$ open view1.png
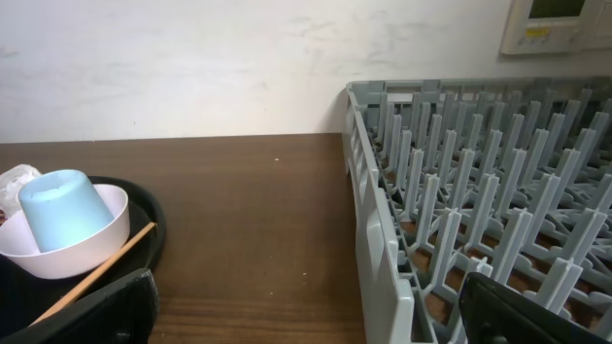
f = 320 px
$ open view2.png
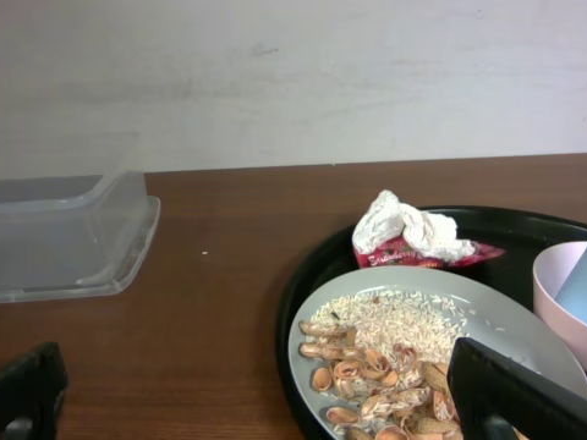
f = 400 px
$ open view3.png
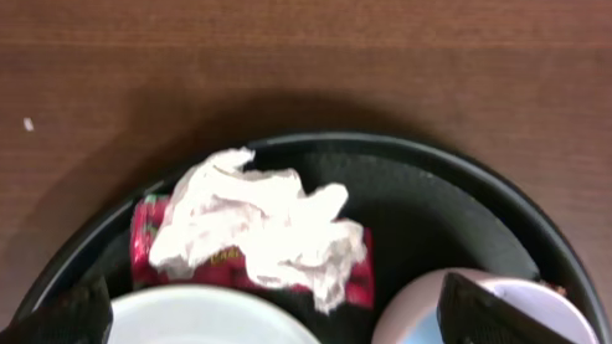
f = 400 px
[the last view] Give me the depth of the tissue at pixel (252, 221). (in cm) 20.6 centimetres
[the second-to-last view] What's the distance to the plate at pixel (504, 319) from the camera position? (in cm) 32.1 centimetres
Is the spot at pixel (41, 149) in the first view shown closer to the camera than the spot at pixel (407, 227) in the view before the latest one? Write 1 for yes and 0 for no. 0
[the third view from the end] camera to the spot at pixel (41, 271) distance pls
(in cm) 30.3 centimetres
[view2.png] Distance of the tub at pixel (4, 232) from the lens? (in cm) 33.9 centimetres
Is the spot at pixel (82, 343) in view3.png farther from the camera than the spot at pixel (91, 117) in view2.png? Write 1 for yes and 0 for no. 0
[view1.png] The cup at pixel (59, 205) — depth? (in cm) 31.9 centimetres
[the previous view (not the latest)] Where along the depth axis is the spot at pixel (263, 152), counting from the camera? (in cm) 62.4 centimetres
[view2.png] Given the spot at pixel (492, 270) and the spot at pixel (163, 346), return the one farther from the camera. the spot at pixel (492, 270)
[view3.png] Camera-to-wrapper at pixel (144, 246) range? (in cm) 20.6 centimetres
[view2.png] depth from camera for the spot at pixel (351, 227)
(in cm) 43.2 centimetres
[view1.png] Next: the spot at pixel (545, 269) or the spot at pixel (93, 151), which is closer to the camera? the spot at pixel (545, 269)
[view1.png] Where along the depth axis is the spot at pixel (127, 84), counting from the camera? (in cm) 58.7 centimetres
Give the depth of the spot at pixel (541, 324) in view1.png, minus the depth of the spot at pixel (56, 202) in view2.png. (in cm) -26.2 centimetres
